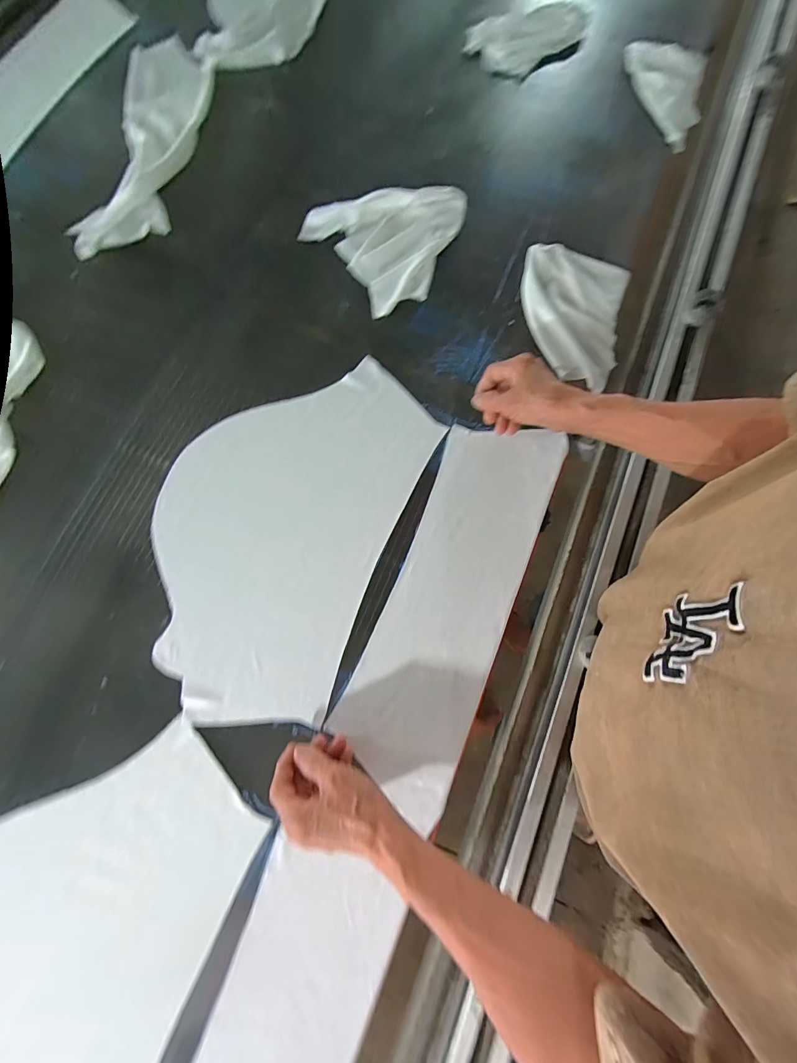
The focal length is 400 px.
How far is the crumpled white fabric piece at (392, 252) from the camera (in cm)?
59.4
